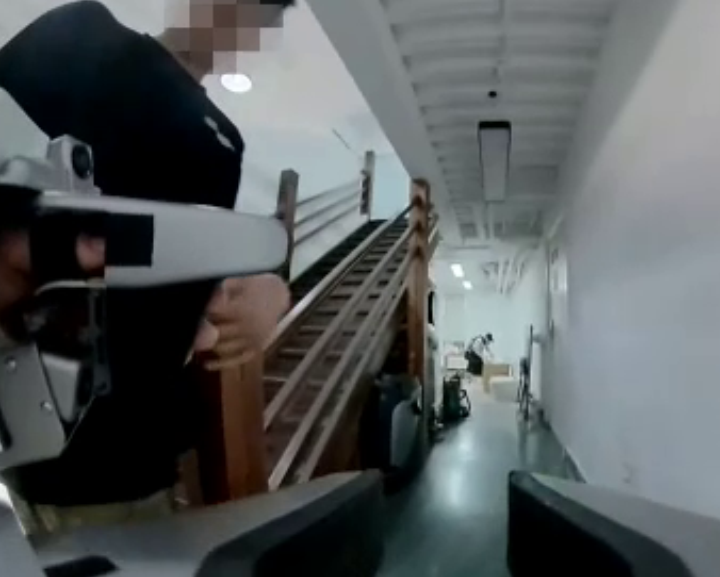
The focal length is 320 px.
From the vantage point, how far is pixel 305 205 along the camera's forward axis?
13.987 ft

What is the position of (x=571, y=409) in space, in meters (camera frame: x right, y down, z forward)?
(1.688, 0.984, 2.136)

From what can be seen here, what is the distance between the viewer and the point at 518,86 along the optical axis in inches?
70.85

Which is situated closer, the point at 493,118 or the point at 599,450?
the point at 599,450

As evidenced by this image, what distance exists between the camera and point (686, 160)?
656mm

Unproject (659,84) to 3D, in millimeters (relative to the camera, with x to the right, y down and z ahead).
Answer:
(1012, -792, 761)

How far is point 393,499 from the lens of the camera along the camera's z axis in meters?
1.927

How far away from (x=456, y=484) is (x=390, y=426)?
0.747 m

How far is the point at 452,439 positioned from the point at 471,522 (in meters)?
1.506

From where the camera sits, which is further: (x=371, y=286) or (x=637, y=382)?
(x=371, y=286)

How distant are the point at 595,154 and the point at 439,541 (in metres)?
2.506

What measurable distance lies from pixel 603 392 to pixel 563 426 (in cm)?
125.5

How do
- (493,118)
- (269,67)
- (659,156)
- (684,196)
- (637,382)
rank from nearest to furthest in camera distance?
1. (684,196)
2. (659,156)
3. (637,382)
4. (493,118)
5. (269,67)

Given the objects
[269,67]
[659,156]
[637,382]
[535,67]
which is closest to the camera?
[659,156]

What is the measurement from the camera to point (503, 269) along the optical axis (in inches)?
167.71

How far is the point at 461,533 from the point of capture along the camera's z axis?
147.2cm

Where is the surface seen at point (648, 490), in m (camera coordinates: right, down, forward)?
(1.039, 0.756, 0.757)

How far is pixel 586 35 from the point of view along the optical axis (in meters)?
1.235

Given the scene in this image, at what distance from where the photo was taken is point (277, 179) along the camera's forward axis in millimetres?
3920

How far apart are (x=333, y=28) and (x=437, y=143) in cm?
154.2

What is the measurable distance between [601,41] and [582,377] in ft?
7.139

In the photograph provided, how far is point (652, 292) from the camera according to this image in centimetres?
92.0

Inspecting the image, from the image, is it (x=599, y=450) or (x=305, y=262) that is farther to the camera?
(x=305, y=262)
